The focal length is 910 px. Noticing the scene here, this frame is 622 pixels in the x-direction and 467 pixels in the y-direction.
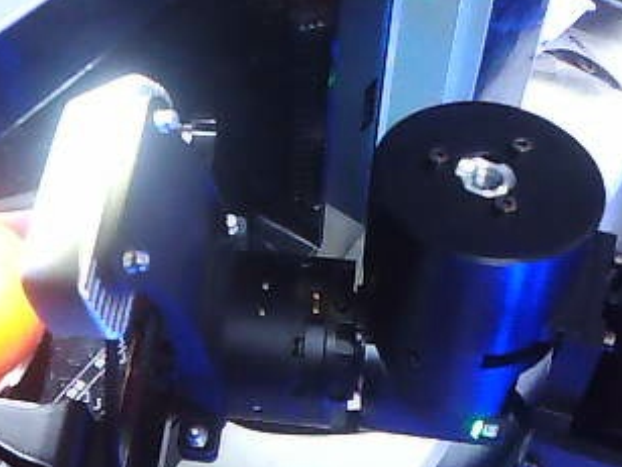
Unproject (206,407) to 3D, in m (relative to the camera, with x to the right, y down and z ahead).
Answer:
(-0.033, 0.055, 0.297)

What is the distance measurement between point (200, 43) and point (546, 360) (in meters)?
0.177

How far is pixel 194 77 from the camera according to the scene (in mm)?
373

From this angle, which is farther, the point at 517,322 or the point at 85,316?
the point at 517,322

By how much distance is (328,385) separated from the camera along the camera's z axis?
0.294 m

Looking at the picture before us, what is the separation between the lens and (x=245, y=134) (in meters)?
0.384

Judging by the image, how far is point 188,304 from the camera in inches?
10.22

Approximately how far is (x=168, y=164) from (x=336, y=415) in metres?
0.108

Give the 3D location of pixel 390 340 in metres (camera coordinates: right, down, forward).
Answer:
(0.023, 0.031, 0.279)

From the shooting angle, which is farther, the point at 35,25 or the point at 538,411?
the point at 538,411

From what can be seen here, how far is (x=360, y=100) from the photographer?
1.233 feet

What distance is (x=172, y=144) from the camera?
244mm

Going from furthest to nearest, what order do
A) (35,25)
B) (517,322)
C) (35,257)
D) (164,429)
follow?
(164,429), (517,322), (35,257), (35,25)

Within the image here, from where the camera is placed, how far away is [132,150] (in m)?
0.224

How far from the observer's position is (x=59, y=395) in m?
0.368

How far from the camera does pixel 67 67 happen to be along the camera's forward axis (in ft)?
0.640

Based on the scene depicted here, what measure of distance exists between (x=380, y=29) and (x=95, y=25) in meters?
0.180

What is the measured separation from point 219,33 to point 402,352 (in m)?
0.146

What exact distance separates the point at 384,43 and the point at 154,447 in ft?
0.592

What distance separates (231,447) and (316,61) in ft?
0.543

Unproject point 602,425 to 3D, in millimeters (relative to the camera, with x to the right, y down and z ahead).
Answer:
(83, 54, 278)

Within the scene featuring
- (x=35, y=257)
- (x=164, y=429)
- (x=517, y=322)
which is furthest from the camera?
(x=164, y=429)

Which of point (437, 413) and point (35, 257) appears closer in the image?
point (35, 257)
